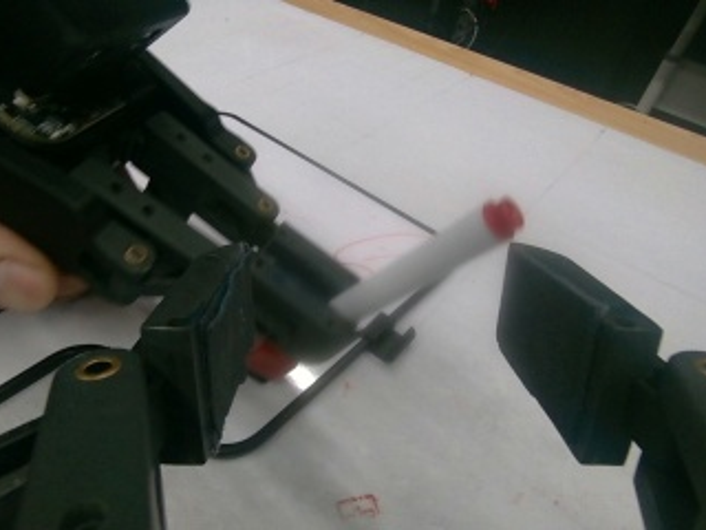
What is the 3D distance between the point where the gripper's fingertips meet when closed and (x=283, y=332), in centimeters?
5.0

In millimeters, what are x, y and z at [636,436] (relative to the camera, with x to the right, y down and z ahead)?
(43, 26, 74)

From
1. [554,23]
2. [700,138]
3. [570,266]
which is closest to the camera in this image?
[570,266]

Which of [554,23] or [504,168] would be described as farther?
[554,23]

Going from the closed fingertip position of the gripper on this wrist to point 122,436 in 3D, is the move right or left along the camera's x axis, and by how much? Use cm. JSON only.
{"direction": "left", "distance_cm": 3.2}

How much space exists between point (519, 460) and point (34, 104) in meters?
0.193

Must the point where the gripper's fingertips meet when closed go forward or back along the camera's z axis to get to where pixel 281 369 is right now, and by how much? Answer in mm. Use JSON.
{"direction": "forward", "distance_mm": 59}

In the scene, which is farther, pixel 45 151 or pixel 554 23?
pixel 554 23

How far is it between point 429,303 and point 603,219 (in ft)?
0.450

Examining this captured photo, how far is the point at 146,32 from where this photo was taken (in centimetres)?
12.0

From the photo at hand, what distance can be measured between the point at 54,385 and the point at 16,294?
8.7 cm

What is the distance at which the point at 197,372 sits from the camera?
0.070 m

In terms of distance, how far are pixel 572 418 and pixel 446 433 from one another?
108 mm

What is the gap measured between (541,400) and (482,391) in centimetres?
11.1

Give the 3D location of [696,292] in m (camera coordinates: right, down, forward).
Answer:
(0.178, 0.014, 0.253)

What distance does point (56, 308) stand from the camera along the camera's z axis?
20.1 cm

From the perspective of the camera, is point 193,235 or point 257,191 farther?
point 257,191

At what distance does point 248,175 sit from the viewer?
167 millimetres

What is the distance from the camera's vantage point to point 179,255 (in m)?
0.132

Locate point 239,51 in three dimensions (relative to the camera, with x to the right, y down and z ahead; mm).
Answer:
(-99, -185, 412)

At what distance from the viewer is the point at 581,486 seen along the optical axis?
0.569 ft

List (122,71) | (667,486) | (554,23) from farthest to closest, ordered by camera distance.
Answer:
(554,23), (122,71), (667,486)

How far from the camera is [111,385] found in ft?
0.206

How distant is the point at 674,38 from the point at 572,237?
1459 millimetres

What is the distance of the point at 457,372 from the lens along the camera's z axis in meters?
0.203

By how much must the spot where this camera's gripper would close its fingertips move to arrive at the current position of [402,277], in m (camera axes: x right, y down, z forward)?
(0.009, -0.005, 0.025)

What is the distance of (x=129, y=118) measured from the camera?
14.3 centimetres
